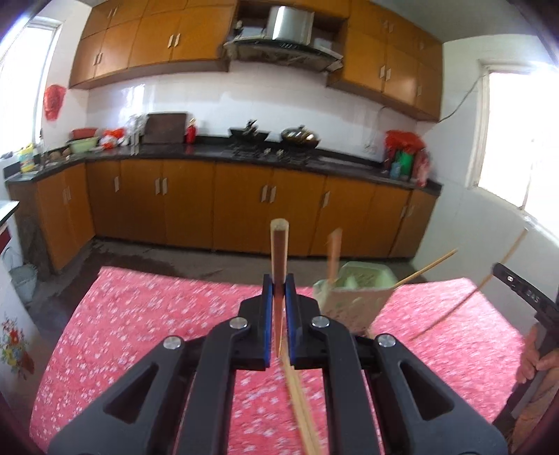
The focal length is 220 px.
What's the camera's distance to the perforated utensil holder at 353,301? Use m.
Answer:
0.301m
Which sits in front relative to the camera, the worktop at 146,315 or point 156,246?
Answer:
the worktop at 146,315
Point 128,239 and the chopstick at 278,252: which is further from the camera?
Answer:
point 128,239
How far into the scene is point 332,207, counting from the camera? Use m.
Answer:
1.492m
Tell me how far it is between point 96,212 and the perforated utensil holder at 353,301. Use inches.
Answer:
75.1in
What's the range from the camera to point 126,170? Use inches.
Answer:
47.0in
